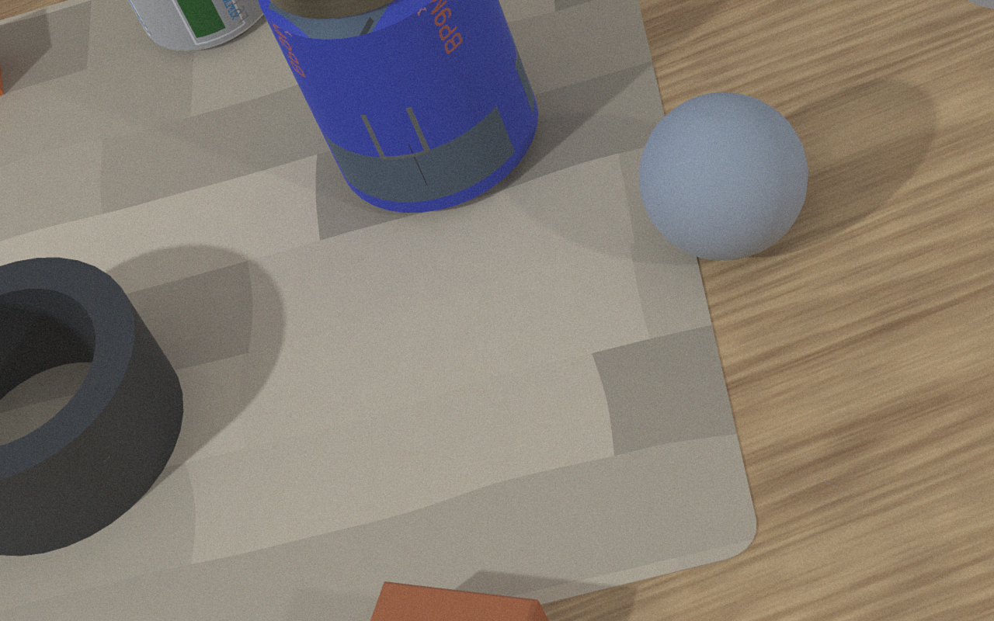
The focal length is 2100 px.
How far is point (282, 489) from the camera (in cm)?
78.3
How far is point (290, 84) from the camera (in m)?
0.924
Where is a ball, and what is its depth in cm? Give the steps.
Location: (723, 176)
Endpoints: (639, 176), (808, 176)
Apparent size = 808 − 639 = 169 px
Real size ≈ 6.1 cm
Distance = focal length × real size ÷ apparent size = 2100 × 6.1 ÷ 169 = 75.8 cm
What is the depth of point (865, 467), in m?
0.720
